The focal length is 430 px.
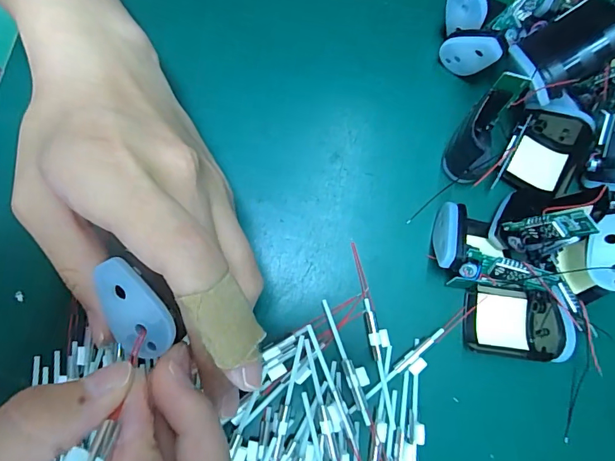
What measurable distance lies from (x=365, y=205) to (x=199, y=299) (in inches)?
5.18

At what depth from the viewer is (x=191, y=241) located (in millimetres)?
113

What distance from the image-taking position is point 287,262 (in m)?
0.220

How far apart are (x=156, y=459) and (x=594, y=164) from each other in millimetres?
233

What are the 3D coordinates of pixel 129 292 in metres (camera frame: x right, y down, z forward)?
(-0.058, 0.020, 0.140)

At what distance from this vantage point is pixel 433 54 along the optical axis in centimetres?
24.3

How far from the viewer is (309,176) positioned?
9.15 inches

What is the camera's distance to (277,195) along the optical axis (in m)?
0.232

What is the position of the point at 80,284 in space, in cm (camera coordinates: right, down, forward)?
(-7.7, 1.9, 14.5)

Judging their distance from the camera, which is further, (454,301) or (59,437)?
(454,301)

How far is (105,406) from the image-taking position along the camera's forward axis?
0.117 metres

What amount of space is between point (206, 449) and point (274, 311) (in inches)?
3.64

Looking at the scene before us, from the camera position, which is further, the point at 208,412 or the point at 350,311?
the point at 350,311

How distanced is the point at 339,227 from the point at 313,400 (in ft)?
0.280

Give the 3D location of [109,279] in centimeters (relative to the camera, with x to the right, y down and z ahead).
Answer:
(-6.5, 1.6, 14.0)

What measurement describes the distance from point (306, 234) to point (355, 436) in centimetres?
10.0

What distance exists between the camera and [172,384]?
12.9 cm

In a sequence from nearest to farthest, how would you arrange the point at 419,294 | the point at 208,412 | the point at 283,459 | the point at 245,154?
the point at 208,412
the point at 283,459
the point at 419,294
the point at 245,154

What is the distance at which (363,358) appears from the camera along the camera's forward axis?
210mm

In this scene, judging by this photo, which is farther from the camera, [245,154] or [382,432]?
[245,154]

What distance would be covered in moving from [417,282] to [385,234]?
0.095 feet

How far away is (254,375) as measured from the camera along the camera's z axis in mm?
118

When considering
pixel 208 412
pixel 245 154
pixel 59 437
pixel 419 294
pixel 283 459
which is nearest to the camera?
pixel 59 437
